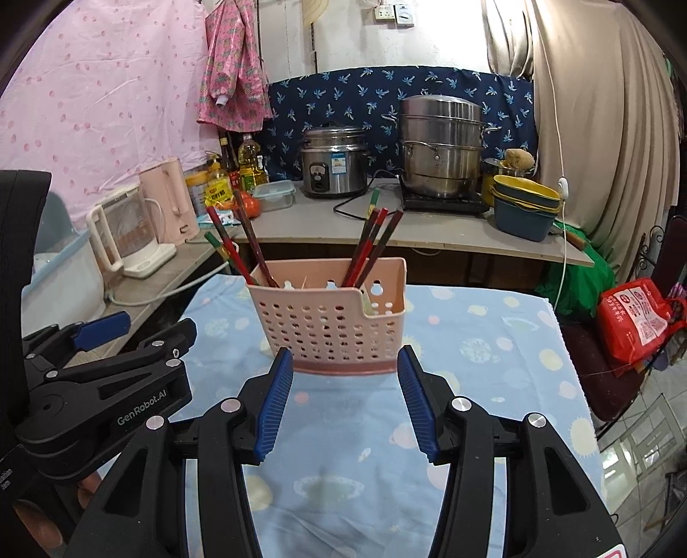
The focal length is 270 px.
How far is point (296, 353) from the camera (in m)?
0.352
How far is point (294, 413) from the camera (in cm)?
31.0
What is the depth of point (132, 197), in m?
0.456
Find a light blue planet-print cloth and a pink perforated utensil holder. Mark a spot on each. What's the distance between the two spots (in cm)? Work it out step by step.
Light blue planet-print cloth: pixel (347, 485), depth: about 22.9 cm
Pink perforated utensil holder: pixel (320, 320), depth: about 30.7 cm
Gap across the image: about 17.7 cm
Depth gap = 30.7 - 22.9 = 7.8 cm
Total distance = sqrt(gap across the image^2 + depth gap^2) = sqrt(17.7^2 + 7.8^2) = 19.3 cm
